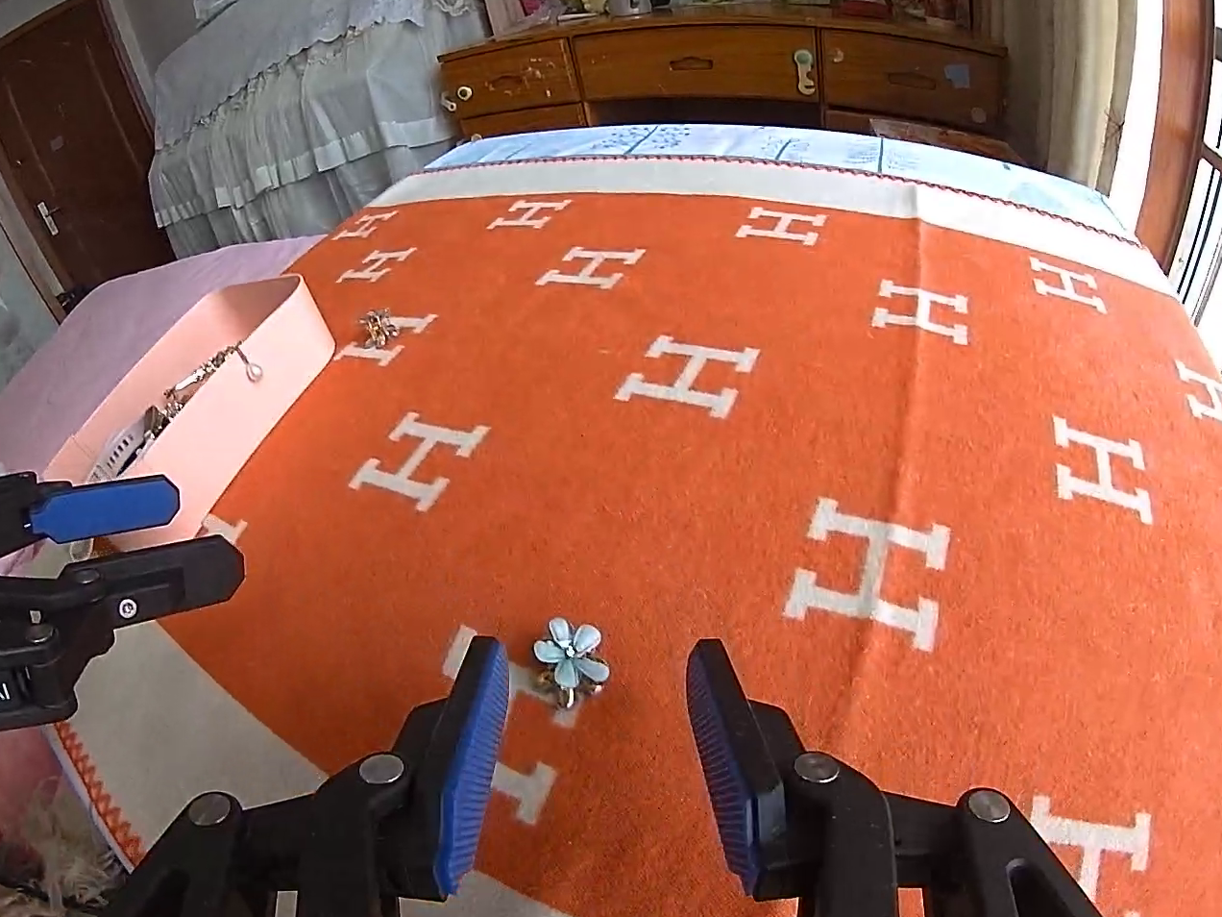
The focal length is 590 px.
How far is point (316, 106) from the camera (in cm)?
113.6
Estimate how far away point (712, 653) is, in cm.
11.1
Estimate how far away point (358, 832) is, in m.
0.062
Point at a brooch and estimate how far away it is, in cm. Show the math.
Location: (570, 659)
Edges: (552, 619), (592, 691)
Size in the image = √((592 - 552)² + (691 - 619)²) = 82 px
True size ≈ 2.2 cm
Distance from the camera = focal length · true size / size in the image = 590 · 2.2 / 82 = 15.8 cm
